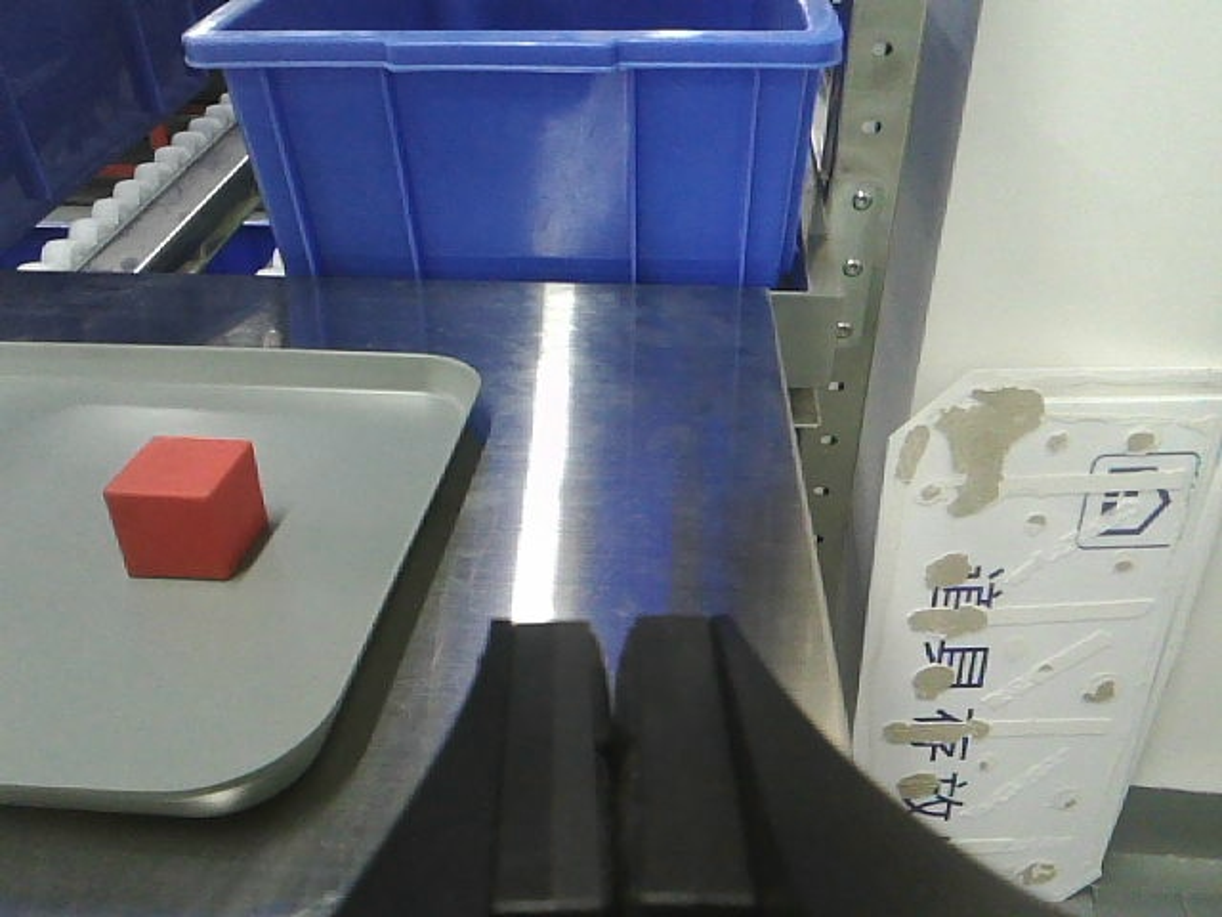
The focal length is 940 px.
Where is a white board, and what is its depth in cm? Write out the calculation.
Location: (1039, 610)
Edges: (869, 604), (1178, 641)
Span in pixels = sqrt((1178 - 869)**2 + (641 - 604)**2) = 311 px
Physical span ~ 29.9 cm
Distance from the camera = focal length * physical span / span in pixels = 940 * 29.9 / 311 = 90.4 cm
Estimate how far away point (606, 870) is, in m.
0.073
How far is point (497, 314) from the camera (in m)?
0.535
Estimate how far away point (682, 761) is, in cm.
8.7
